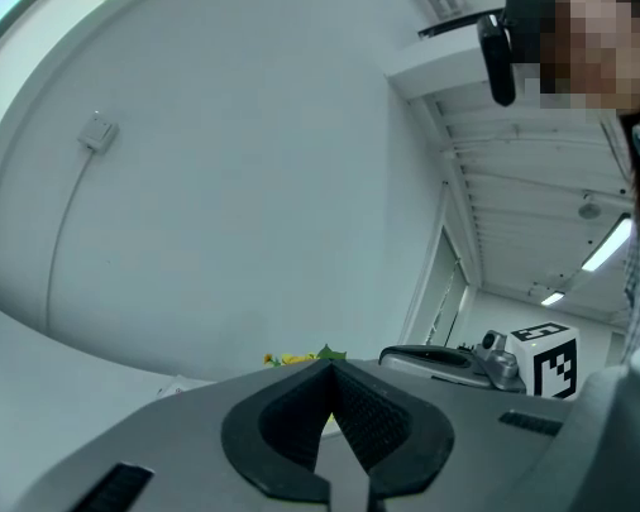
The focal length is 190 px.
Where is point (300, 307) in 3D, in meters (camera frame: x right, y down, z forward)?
(-0.080, 0.210, 0.753)

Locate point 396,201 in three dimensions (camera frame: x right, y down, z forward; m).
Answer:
(0.462, -0.335, 1.093)

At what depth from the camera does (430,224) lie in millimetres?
1489

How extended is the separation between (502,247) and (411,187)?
2.427m

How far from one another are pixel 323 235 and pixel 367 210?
1.009 feet

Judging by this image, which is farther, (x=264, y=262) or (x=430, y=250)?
(x=430, y=250)

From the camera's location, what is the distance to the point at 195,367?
0.505m

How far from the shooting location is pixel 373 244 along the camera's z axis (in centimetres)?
100.2

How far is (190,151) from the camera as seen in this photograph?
0.445 m

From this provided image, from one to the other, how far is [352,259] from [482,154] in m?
1.630

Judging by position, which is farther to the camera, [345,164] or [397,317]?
[397,317]

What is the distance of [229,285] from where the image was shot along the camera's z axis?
567mm

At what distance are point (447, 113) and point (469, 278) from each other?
3.600 metres

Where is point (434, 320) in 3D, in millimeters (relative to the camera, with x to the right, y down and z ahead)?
(1853, 1031, 2692)

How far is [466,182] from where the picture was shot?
1.677 meters

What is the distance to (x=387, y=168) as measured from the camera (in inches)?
39.16

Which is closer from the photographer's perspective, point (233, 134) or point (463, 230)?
point (233, 134)

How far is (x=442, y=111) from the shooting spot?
3.768 ft

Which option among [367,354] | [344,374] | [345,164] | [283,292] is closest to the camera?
[344,374]

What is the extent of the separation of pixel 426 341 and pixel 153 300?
3.377m

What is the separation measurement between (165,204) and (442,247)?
2.771 metres

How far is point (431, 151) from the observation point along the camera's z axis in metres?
1.330

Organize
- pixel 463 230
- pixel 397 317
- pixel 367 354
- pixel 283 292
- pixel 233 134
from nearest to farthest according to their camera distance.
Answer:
pixel 233 134 < pixel 283 292 < pixel 367 354 < pixel 397 317 < pixel 463 230
